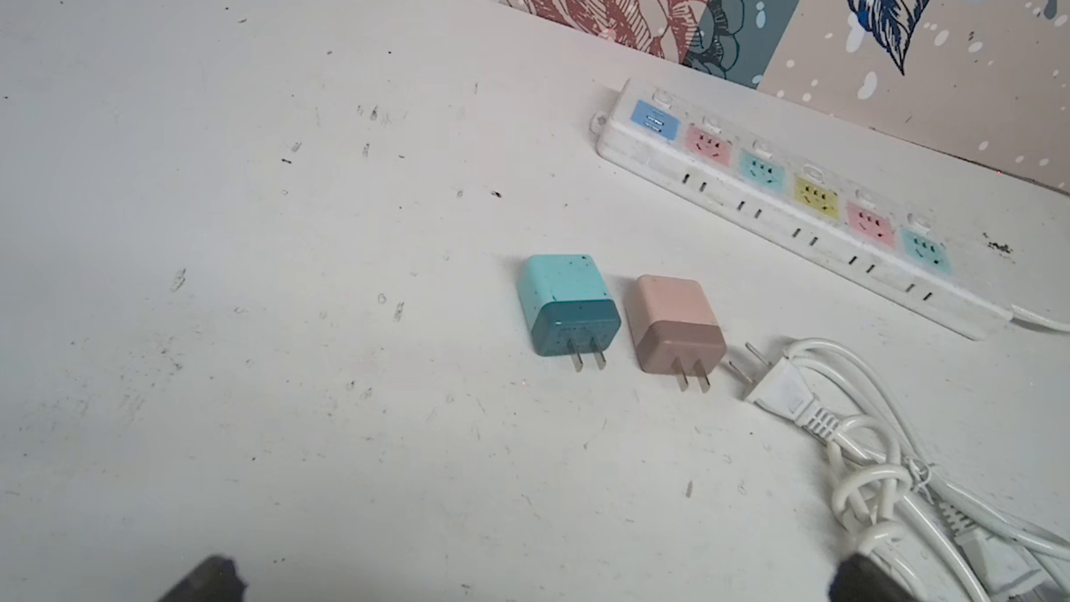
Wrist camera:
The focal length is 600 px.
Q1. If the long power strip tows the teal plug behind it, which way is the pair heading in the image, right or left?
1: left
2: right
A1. 2: right

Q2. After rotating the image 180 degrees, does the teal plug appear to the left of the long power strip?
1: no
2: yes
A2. 1: no

